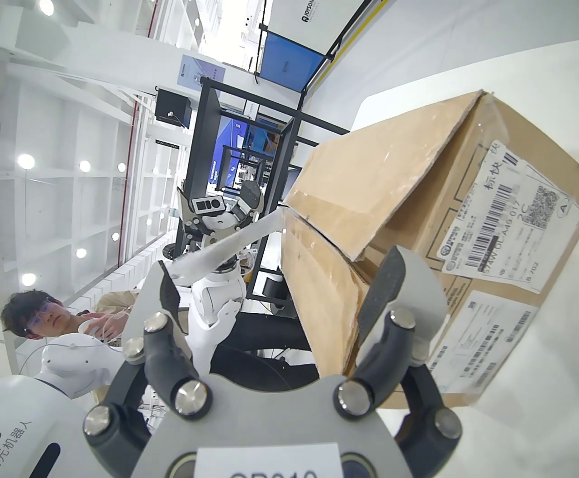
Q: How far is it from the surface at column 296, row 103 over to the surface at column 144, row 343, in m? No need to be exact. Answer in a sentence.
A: In the real scene, the surface at column 296, row 103 and the surface at column 144, row 343 are separated by 4.17 m, point to point.
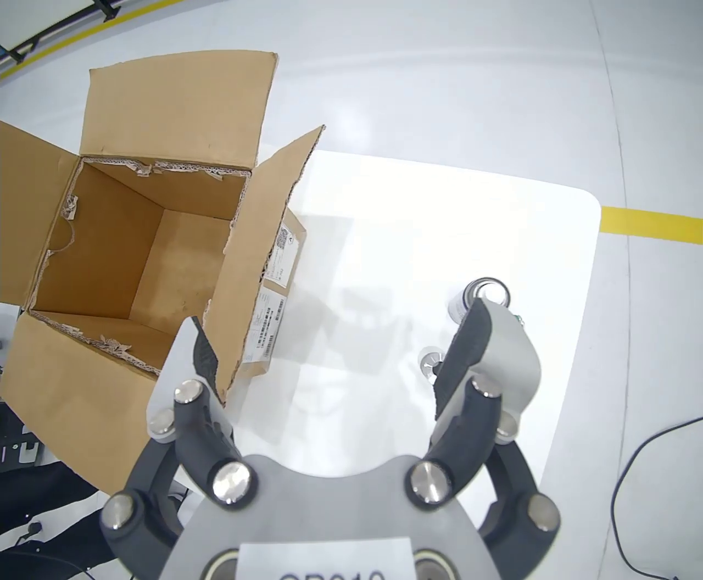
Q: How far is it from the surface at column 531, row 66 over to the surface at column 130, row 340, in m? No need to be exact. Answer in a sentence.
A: In the real scene, the surface at column 531, row 66 and the surface at column 130, row 340 are separated by 1.64 m, point to point.
